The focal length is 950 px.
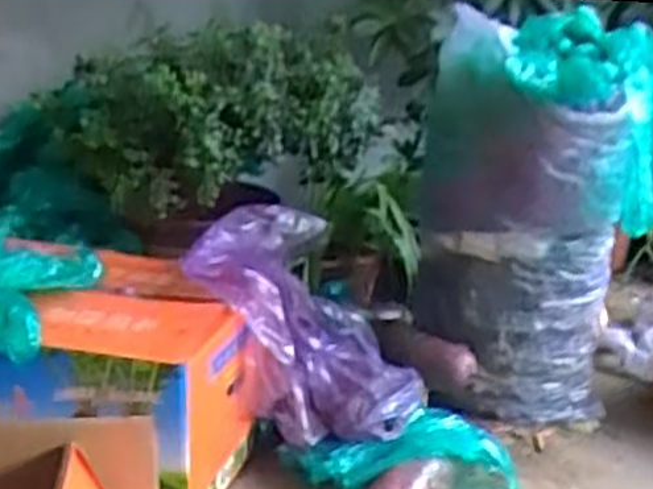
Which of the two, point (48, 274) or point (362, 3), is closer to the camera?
point (48, 274)

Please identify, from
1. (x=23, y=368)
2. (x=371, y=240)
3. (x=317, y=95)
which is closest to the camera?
(x=23, y=368)

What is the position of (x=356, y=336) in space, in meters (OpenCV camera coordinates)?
(0.041, 0.124, 1.280)

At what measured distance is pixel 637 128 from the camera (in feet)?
3.745

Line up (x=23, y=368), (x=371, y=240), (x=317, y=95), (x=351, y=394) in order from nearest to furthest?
(x=23, y=368)
(x=351, y=394)
(x=317, y=95)
(x=371, y=240)

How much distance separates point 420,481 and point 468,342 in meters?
0.263

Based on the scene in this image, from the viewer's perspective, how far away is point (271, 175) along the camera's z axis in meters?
1.578

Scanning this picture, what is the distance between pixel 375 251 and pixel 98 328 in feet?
1.779

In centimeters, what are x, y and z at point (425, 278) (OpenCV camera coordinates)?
(15.1, 5.3, 146.5)

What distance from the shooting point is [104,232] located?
184.0 cm

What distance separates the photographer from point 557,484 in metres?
1.229

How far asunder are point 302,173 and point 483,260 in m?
0.382

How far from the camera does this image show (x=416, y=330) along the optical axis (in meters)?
1.417

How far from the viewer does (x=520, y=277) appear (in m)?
1.259

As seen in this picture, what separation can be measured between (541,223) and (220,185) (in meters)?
0.531

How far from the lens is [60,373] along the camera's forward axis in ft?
3.667

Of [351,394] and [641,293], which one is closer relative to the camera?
[351,394]

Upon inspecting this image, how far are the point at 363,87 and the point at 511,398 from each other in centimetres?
52.4

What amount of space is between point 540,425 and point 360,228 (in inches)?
18.04

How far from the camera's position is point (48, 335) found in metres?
1.235

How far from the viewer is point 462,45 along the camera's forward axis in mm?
1191

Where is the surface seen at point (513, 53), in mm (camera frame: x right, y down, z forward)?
(223, -228, 1148)

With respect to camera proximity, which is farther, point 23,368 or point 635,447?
point 635,447
